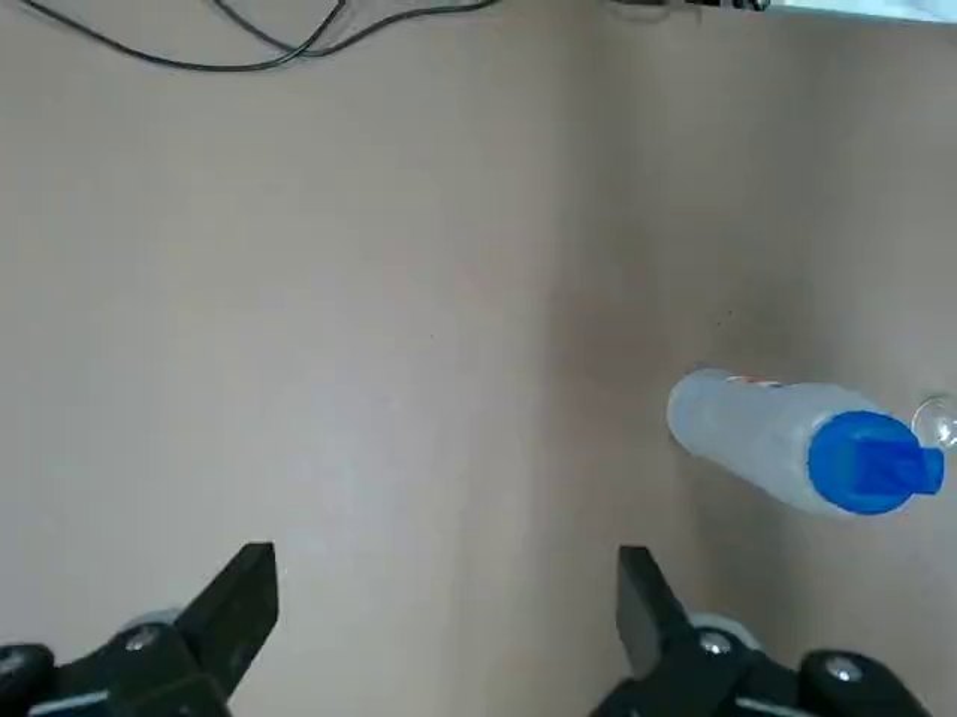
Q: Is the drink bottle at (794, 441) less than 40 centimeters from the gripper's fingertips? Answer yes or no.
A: yes
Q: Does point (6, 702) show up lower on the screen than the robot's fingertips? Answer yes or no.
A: yes
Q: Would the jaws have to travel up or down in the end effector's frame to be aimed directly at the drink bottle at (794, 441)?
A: down
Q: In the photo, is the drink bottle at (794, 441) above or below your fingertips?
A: above
